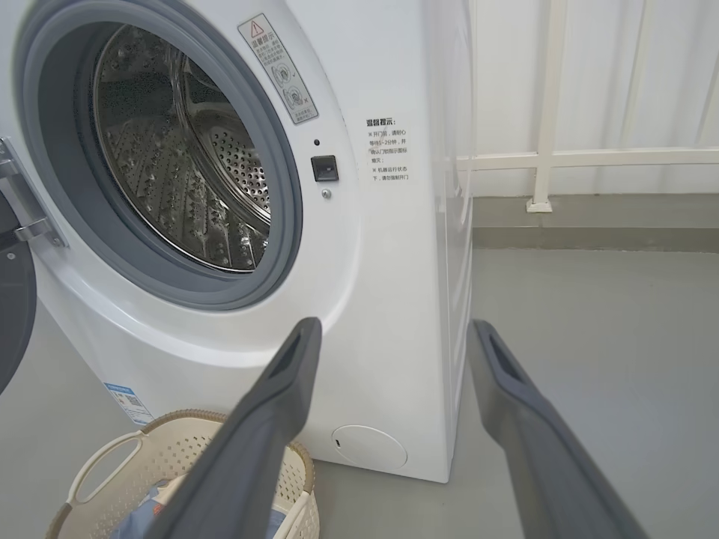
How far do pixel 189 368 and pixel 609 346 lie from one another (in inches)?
28.32

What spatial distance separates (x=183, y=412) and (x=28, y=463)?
1.260 ft

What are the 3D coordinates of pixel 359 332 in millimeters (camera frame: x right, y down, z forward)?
(0, 65, 385)

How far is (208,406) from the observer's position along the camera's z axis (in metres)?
0.565

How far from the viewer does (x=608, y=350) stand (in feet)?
2.177

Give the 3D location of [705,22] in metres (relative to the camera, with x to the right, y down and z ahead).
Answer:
(0.775, -0.556, 0.744)

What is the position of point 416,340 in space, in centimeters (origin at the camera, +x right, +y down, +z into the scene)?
(5.7, 7.0, 36.5)

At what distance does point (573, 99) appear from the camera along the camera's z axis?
91.3cm

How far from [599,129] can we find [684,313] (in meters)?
0.510

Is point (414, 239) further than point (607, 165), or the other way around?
point (607, 165)

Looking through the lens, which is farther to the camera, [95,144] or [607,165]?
[607,165]

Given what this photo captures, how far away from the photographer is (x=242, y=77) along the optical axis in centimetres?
29.3

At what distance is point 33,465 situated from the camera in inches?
25.92

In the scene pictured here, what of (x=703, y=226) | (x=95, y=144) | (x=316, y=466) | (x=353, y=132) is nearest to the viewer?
(x=353, y=132)

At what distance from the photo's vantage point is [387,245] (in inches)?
12.53

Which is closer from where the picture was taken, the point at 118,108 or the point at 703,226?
the point at 118,108

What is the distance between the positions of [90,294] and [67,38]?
321 mm

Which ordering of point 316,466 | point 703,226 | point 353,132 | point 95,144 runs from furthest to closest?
point 703,226 > point 316,466 > point 95,144 > point 353,132

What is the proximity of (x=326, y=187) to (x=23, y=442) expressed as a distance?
82.4cm

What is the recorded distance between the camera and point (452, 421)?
47.3 cm

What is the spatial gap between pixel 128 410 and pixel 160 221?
0.371m

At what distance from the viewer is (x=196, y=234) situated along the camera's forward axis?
565 mm

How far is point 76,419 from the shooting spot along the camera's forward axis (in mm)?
743
